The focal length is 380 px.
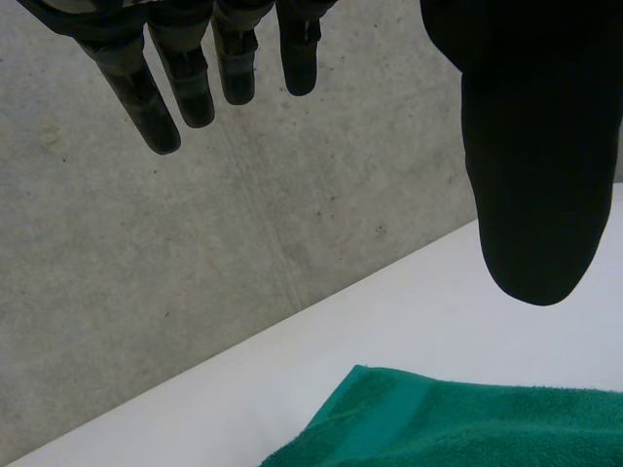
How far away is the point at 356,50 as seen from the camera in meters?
0.715

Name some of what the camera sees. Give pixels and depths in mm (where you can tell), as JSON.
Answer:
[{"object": "towel", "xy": [467, 428]}, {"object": "grey concrete wall", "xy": [147, 271], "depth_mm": 601}]

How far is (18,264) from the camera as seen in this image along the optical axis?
21.09 inches

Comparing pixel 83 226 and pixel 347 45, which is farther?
pixel 347 45

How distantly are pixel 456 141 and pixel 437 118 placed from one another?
0.225 ft

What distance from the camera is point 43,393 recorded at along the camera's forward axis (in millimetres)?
558

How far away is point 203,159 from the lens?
0.623 meters

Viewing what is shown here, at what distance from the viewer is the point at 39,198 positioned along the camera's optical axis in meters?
0.540

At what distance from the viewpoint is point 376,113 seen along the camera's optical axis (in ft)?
2.425

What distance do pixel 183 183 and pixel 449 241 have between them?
0.526 meters

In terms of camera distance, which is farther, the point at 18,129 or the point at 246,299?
the point at 246,299

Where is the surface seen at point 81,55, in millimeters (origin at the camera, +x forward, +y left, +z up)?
(548, 335, 262)

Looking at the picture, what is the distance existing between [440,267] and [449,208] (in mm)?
194

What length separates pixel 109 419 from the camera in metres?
0.563

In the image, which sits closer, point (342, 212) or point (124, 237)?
point (124, 237)

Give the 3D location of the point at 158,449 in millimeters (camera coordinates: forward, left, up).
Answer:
(448, 183, -253)

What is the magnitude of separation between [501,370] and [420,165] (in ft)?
1.591

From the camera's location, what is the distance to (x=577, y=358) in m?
0.385
